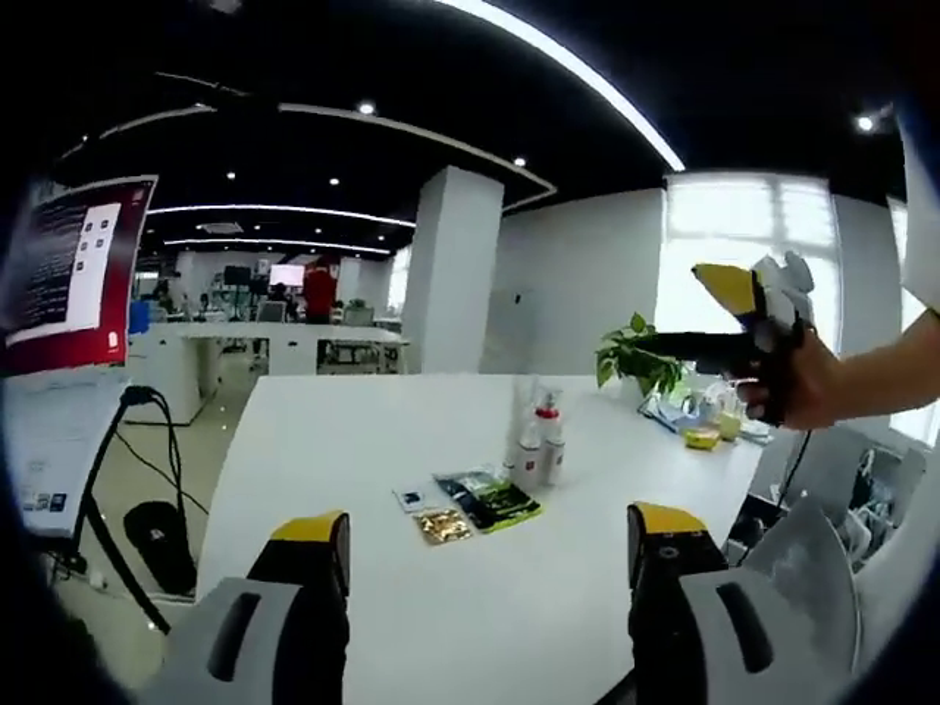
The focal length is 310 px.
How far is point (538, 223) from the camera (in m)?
3.50
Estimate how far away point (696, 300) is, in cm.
211.9
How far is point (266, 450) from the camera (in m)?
0.46
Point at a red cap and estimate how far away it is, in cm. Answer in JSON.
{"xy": [547, 414], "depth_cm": 52.3}
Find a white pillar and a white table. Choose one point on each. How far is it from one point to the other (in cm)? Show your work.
White pillar: pixel (448, 272), depth ≈ 291.8 cm
White table: pixel (367, 441), depth ≈ 59.7 cm
Gap in the image plane ≈ 111.3 cm
Depth gap = 291.8 − 59.7 = 232.1 cm
Distance = √(gap in the image plane² + depth gap²) = √(111.3² + 232.1²) = 257.4 cm
